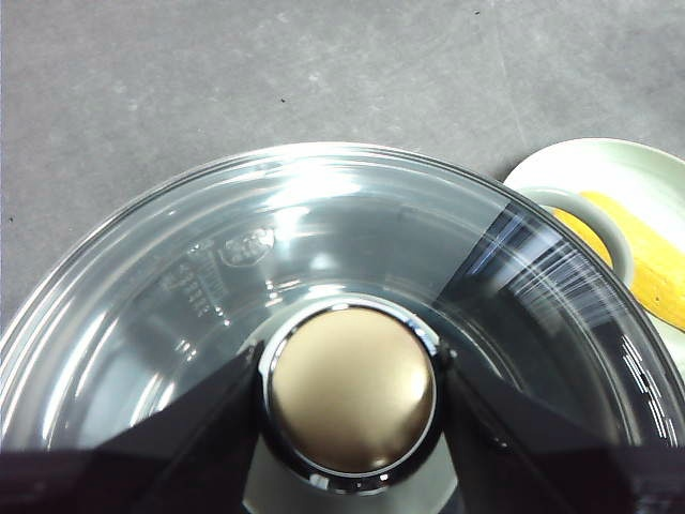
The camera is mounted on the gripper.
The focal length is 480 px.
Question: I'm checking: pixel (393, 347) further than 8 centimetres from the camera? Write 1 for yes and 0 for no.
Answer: 1

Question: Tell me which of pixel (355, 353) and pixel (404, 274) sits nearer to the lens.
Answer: Pixel (355, 353).

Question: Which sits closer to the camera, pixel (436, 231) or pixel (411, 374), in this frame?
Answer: Pixel (411, 374).

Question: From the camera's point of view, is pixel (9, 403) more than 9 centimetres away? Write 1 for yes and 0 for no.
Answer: 1

